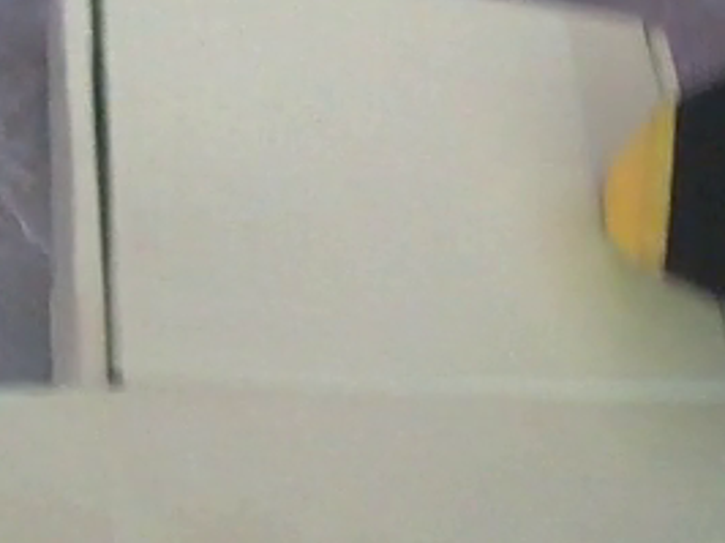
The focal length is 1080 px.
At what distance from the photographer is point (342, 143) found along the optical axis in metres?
0.23

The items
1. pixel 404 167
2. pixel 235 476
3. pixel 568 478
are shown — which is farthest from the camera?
pixel 404 167

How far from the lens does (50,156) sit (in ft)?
0.80

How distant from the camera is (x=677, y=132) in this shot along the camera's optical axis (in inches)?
8.32

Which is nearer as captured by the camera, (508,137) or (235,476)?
(235,476)

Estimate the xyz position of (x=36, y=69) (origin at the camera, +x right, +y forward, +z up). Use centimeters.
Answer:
(-7.6, 25.3, 4.7)

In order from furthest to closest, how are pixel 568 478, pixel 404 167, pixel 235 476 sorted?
pixel 404 167, pixel 568 478, pixel 235 476

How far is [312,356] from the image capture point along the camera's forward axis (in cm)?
20.1

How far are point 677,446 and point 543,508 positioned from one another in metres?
0.04

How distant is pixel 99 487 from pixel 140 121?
0.236 feet

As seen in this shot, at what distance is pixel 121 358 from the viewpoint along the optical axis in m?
0.19

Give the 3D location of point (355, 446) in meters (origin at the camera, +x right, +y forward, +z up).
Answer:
(-0.001, 0.196, -0.032)

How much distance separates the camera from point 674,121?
0.21m

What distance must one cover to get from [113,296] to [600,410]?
0.10m

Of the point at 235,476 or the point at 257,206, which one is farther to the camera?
the point at 257,206

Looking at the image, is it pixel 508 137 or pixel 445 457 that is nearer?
pixel 445 457

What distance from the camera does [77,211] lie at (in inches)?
7.83

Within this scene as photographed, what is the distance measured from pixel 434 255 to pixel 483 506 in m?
0.05

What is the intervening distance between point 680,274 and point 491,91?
67 mm

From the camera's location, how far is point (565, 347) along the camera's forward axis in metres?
0.23

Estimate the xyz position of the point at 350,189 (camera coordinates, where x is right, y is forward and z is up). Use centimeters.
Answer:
(-0.2, 22.1, 1.7)

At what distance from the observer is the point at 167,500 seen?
179mm
